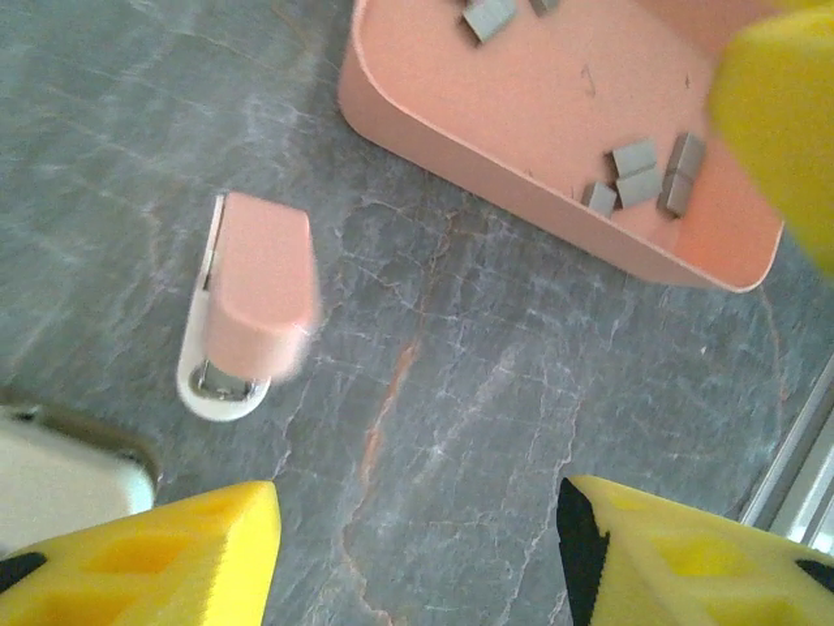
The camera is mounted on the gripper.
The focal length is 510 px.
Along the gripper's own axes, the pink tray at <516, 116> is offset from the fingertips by 39 millimetres to the right, 54 millimetres up and 149 millimetres forward.
